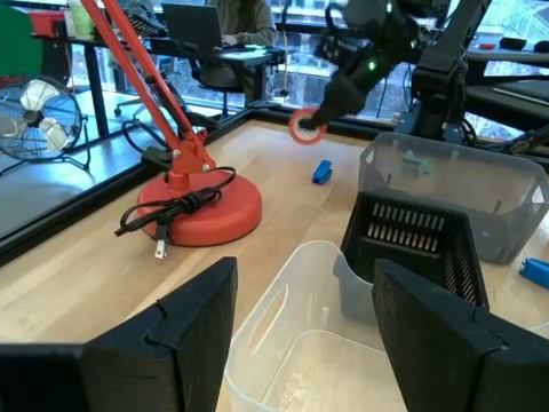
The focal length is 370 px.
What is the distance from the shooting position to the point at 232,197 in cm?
43.7

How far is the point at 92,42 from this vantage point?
2.293m

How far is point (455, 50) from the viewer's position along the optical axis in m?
0.617

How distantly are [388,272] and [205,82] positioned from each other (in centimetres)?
270.7

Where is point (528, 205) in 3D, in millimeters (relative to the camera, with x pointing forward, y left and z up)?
(367, -252, 1)

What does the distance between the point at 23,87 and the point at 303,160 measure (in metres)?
2.624

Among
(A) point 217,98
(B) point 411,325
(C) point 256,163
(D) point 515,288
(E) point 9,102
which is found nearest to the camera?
(B) point 411,325

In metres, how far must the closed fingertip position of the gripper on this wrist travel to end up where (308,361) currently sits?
0.195

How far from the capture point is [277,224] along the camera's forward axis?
444 mm

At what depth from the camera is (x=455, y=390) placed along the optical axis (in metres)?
0.066

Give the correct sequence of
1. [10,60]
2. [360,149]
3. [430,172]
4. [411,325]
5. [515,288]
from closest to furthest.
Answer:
[411,325] < [515,288] < [430,172] < [360,149] < [10,60]

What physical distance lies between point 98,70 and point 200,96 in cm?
97.9

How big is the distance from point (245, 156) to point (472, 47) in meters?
0.805

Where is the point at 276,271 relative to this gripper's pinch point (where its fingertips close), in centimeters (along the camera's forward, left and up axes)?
(25.9, 0.7, -4.5)

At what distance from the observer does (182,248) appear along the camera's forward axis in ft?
1.278

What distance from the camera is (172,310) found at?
0.231 ft

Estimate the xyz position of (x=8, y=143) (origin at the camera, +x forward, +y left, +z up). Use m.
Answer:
(2.465, 1.807, 0.424)

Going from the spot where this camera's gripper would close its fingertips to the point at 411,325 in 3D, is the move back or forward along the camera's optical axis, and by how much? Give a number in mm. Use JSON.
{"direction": "back", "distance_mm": 27}

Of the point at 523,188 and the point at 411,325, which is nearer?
the point at 411,325

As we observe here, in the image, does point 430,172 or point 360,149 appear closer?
point 430,172

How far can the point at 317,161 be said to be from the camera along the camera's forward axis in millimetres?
626

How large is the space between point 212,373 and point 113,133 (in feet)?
11.142

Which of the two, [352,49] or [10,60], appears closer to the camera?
[352,49]

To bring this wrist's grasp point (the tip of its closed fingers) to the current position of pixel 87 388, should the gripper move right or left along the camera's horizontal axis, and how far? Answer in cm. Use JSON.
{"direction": "left", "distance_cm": 2.7}

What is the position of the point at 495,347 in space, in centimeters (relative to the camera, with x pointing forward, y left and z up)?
(6.0, -3.6, -2.3)

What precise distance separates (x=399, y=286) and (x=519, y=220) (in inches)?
14.21

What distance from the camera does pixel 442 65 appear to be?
0.624 meters
